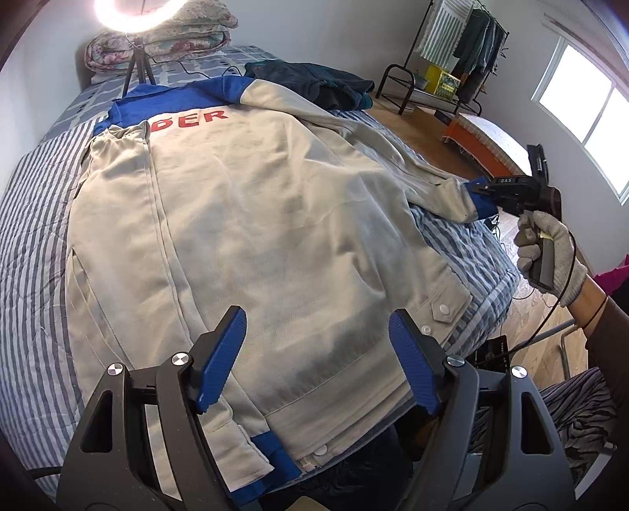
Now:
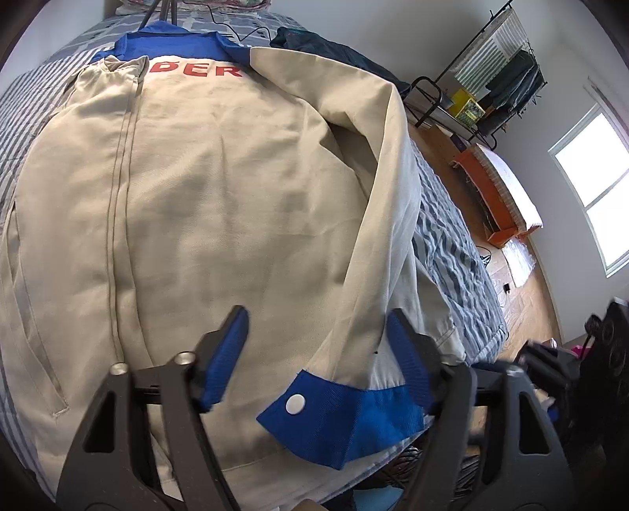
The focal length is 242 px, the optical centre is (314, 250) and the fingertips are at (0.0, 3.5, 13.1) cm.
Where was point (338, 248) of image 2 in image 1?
[336, 227]
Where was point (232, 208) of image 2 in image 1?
[248, 219]
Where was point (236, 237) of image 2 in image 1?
[256, 238]
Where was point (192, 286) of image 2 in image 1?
[231, 277]
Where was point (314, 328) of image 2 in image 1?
[329, 289]
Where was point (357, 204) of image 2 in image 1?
[344, 191]
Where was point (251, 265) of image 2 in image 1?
[271, 255]
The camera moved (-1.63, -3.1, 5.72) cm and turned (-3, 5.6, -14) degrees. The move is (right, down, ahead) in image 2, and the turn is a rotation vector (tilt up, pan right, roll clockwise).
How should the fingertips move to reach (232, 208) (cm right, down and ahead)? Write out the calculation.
Match in image 1: (248, 219)
Lens distortion: small
Corrected for the turn = (248, 219) rotated by (3, -5.6, 14) degrees = (233, 186)
Disparity in y = 186 - 208 = -22 px
Pixels from centre = 186 - 250 = -64 px
Depth = (focal length · move down - pixels from centre · move ahead) / disparity = (242 · (-3.1) - (-64) · 5.72) / (-22) = (-750.2 - (-366.08)) / (-22) = -384.12 / (-22) = 17.5 cm
Right of the camera ≈ -6.2 cm
Down from the camera ≈ -3.3 cm
Offset = (right, down, depth) - fingertips = (-6.2, -3.3, 17.5) - (0.0, 3.5, 13.1) = (-6.2, -6.8, 4.4) cm
Is that point where the fingertips would close? no
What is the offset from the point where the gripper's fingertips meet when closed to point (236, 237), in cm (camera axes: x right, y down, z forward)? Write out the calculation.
Match in image 1: (256, 238)
Lens distortion: small
Corrected for the turn = (256, 238) rotated by (3, -5.6, 14) degrees = (237, 208)
Disparity in y = 208 - 237 = -29 px
Pixels from centre = 208 - 250 = -42 px
Depth = (focal length · move down - pixels from centre · move ahead) / disparity = (242 · (-3.1) - (-42) · 5.72) / (-29) = (-750.2 - (-240.24)) / (-29) = -509.96 / (-29) = 17.6 cm
Right of the camera ≈ -5.9 cm
Down from the camera ≈ -1.0 cm
Offset = (right, down, depth) - fingertips = (-5.9, -1.0, 17.6) - (0.0, 3.5, 13.1) = (-5.9, -4.5, 4.5) cm
Is that point where the fingertips would close? no
